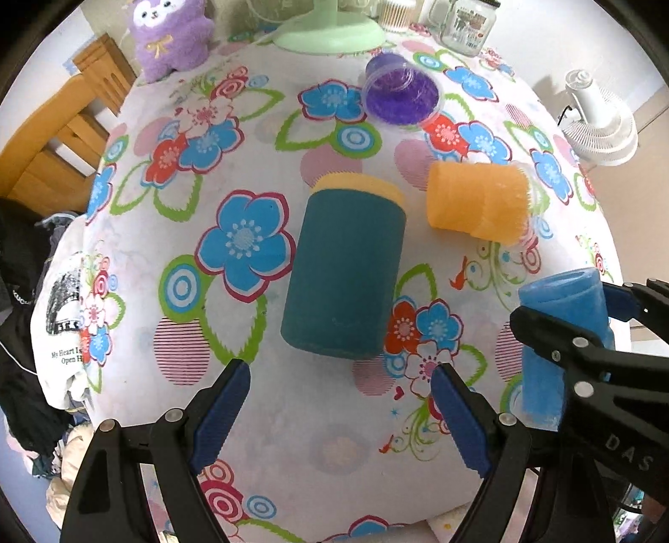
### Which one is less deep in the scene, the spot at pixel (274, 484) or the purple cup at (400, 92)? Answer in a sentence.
Comparing the spot at pixel (274, 484) with the purple cup at (400, 92), the nearer to the camera is the spot at pixel (274, 484).

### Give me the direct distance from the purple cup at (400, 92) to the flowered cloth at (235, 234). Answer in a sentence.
A string stretched from the purple cup at (400, 92) to the flowered cloth at (235, 234) would measure 237 mm.

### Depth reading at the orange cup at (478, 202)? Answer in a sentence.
Seen from the camera, the orange cup at (478, 202) lies at a depth of 157 mm.

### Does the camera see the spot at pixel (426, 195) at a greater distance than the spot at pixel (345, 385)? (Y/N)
Y

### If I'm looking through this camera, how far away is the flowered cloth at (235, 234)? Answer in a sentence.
From the lens, the flowered cloth at (235, 234) is about 203 mm away.

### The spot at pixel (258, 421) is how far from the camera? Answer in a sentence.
The scene depth at the spot at pixel (258, 421) is 169 mm.

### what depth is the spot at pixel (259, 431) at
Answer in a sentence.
Relative to the camera, the spot at pixel (259, 431) sits at a depth of 167 mm.

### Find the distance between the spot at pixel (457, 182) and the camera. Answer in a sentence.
Along the camera's viewing axis, the spot at pixel (457, 182) is 160 mm out.

